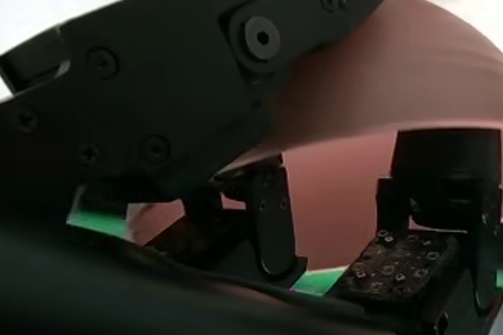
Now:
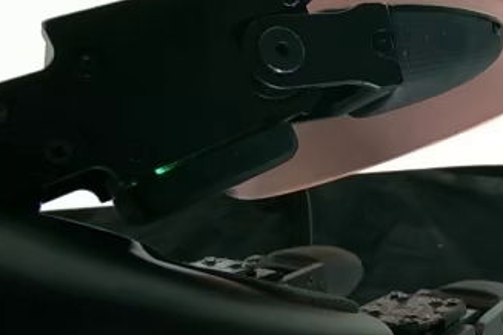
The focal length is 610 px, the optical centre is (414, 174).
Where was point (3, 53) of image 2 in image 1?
hidden
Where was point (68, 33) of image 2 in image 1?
on the gripper
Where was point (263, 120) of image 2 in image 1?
on the gripper
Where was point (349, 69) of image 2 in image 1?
on the gripper
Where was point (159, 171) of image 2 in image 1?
on the gripper
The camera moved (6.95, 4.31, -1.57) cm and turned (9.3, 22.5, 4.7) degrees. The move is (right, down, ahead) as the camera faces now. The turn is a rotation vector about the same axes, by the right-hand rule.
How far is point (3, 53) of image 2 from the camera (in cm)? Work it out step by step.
In image 1: hidden, so can't triangulate
Estimated depth ≈ 29.4 cm
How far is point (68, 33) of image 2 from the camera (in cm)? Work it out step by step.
In image 1: it moves with the camera, so can't triangulate
Estimated depth ≈ 7.3 cm
